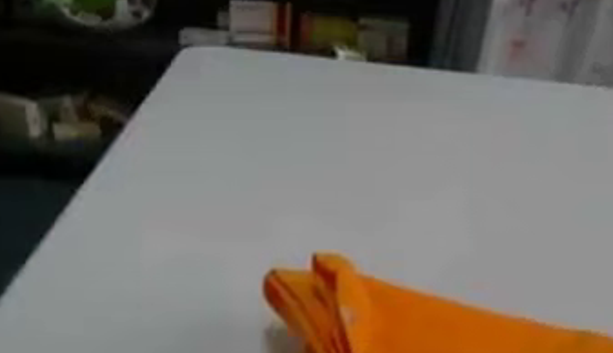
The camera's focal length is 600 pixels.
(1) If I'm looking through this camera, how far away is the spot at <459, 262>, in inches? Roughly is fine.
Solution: Estimated at 14 in.
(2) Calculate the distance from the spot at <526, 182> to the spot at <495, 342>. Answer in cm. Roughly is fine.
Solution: Around 19 cm.
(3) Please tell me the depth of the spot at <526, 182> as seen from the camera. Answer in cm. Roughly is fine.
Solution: Close to 44 cm.
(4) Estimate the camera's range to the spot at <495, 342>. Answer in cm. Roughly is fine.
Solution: Its depth is about 27 cm.
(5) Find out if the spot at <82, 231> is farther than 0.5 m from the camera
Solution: Nope
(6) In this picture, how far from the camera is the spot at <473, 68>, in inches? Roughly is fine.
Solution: Close to 62 in.
